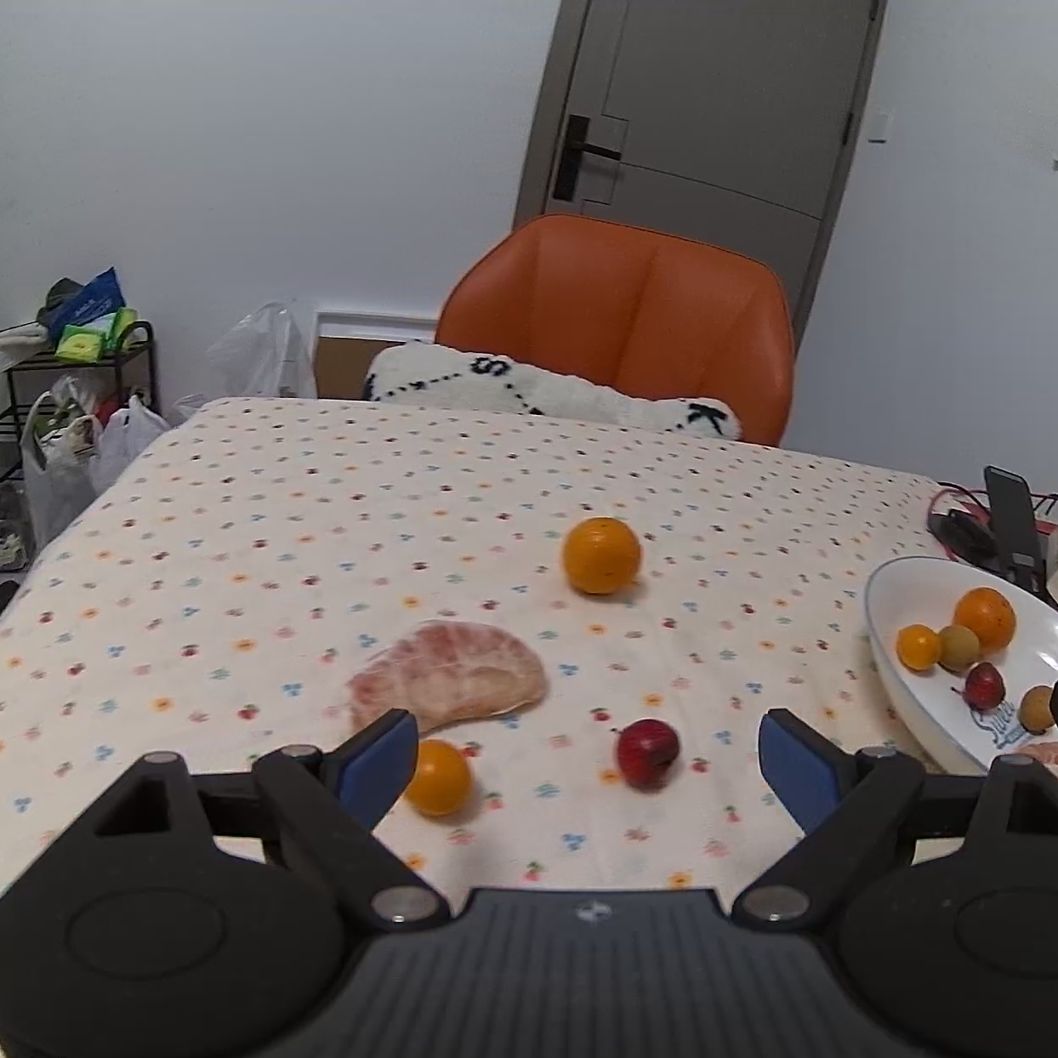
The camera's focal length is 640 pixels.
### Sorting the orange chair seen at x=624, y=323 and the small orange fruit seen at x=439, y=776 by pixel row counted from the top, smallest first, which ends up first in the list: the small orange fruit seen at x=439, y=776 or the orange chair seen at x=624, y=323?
The orange chair

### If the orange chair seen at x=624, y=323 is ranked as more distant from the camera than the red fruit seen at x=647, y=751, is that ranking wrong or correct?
Correct

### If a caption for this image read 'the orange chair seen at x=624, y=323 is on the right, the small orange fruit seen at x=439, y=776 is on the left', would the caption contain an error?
No

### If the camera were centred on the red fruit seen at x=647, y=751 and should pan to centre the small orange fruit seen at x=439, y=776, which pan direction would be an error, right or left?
Right

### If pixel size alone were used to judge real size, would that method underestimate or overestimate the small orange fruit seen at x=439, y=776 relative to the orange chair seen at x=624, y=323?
Overestimate

